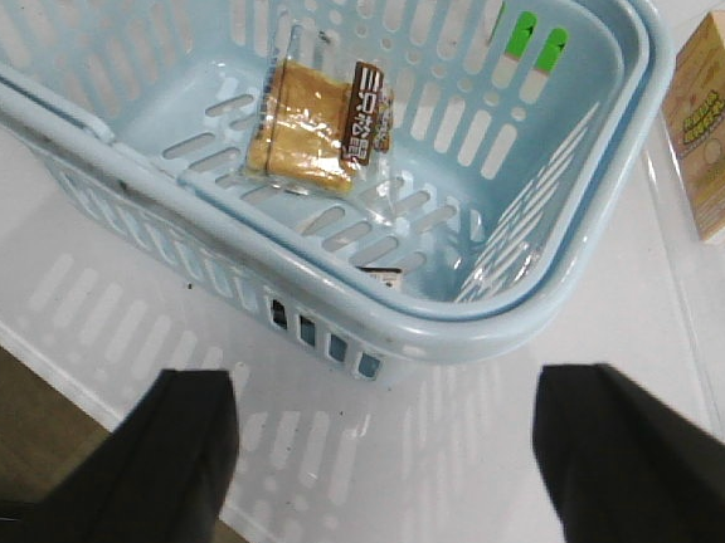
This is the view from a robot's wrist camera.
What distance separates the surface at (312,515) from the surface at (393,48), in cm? 28.5 cm.
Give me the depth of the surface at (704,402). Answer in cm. 40.8 cm.
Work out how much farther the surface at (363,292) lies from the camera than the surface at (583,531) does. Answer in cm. 12.5 cm.
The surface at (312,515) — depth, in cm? 35.4 cm.
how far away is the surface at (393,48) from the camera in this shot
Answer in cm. 39.0 cm.
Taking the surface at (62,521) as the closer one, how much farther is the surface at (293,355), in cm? 31.4 cm.
